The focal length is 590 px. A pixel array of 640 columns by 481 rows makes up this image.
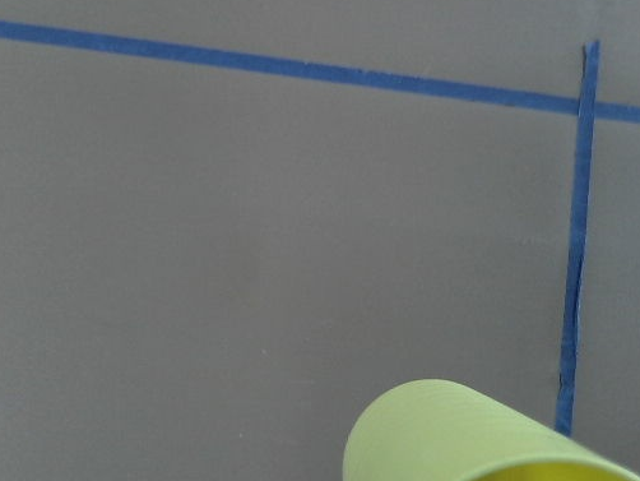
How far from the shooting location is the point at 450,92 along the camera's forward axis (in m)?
0.34

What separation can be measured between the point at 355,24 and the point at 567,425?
0.846 ft

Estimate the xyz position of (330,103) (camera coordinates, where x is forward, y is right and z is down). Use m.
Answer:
(0.334, 0.006, -0.077)

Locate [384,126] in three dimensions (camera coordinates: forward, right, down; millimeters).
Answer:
(337, 37, -65)

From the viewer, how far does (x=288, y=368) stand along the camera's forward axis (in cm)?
32.6

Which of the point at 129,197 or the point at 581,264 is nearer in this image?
the point at 129,197

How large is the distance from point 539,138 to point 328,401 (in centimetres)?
19.3

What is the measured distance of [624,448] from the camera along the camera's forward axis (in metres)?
0.34

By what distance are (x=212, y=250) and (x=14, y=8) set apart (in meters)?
0.17

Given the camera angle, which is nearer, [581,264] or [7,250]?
[7,250]

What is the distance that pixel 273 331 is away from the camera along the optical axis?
1.070 feet

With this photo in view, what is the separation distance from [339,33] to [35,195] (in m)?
0.19

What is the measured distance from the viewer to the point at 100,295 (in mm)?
318

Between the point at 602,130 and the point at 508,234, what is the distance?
0.276 ft

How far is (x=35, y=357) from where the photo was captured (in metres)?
0.31

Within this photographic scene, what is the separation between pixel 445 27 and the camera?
0.34 meters

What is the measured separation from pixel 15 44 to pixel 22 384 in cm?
18.4

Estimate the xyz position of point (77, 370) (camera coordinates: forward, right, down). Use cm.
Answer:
(31.6, -12.9, 6.9)

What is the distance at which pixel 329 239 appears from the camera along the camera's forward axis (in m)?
0.33

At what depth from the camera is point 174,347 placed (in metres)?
0.32

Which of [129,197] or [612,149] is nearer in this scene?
[129,197]
